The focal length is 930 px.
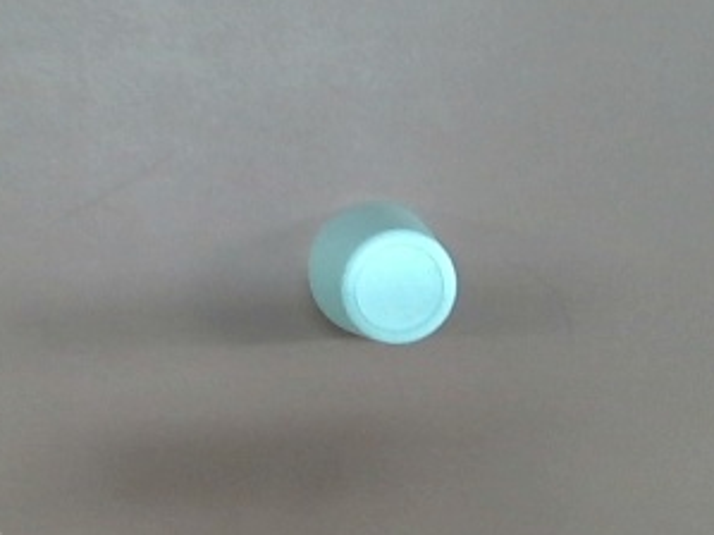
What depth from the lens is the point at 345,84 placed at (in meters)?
0.525

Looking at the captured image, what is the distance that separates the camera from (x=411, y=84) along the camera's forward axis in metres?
0.531

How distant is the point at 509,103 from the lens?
540 millimetres

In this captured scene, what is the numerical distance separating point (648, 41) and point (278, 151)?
0.213 meters

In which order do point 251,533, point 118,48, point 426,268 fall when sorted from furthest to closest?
1. point 251,533
2. point 118,48
3. point 426,268

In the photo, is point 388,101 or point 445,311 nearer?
point 445,311

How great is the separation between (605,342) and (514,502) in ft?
0.359

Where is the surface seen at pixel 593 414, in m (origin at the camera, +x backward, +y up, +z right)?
(-0.569, -0.088, 0.138)

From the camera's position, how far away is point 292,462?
545 mm

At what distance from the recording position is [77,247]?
512 millimetres

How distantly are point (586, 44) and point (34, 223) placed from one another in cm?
32.3

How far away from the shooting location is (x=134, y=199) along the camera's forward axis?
514 millimetres

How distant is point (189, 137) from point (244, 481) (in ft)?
0.668

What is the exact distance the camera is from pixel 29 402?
20.37 inches

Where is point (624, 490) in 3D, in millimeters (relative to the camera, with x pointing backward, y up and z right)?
(-578, -136, 160)

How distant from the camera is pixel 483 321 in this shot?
55.2 centimetres

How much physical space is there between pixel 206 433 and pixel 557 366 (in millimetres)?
210

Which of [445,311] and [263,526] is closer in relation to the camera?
[445,311]

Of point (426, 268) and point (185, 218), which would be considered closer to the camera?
point (426, 268)

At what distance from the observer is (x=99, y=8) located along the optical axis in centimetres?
50.0

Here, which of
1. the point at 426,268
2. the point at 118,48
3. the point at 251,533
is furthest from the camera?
the point at 251,533

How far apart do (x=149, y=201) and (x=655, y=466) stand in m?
0.340

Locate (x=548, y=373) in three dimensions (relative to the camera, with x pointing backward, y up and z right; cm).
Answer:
(-56.2, -6.3, 11.0)
